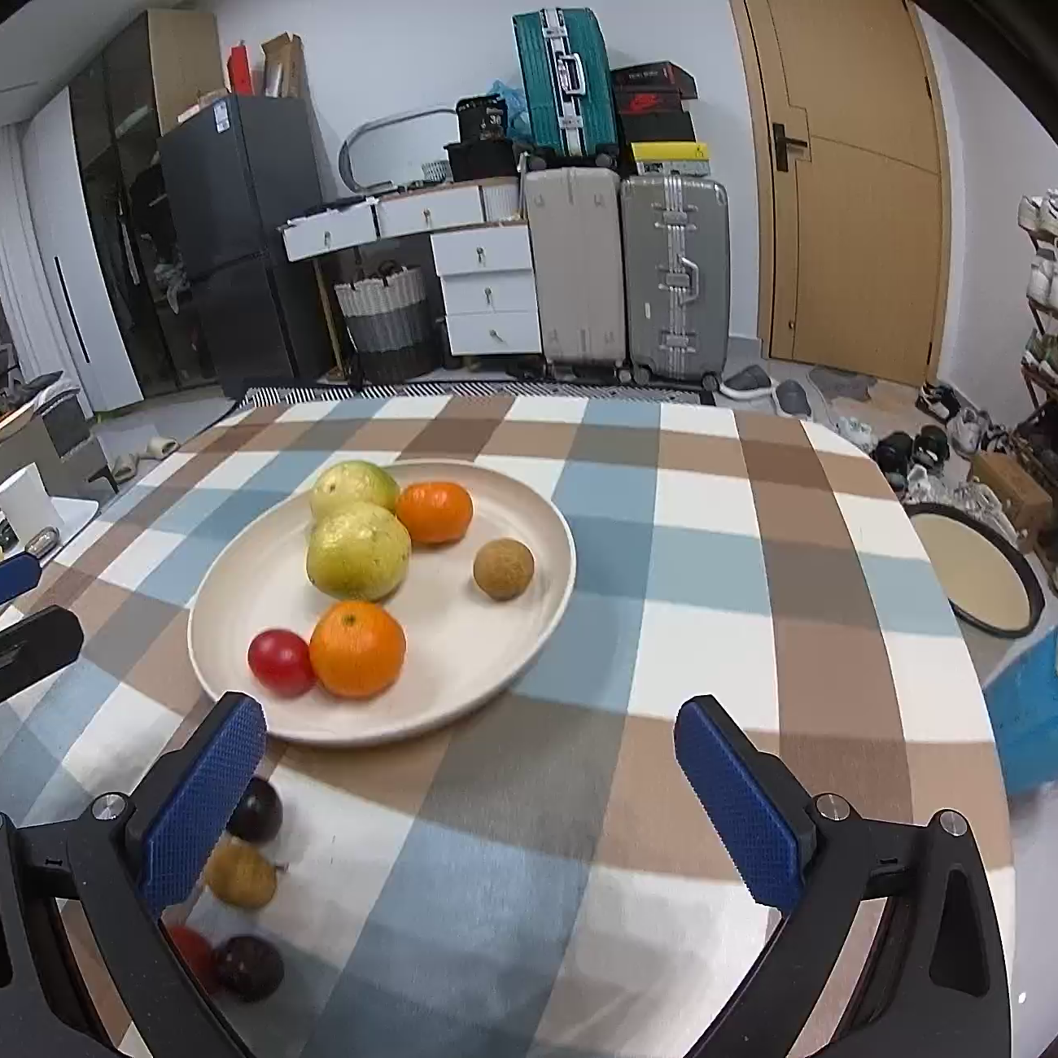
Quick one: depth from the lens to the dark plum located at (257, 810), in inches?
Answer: 6.2 in
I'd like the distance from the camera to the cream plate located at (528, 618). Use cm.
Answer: 23.3 cm
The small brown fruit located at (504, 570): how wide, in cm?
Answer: 3.0 cm
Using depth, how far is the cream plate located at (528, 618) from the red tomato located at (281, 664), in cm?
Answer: 11.5 cm
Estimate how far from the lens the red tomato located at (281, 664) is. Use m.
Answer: 0.203 m
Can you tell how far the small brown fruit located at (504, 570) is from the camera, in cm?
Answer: 23.6 cm
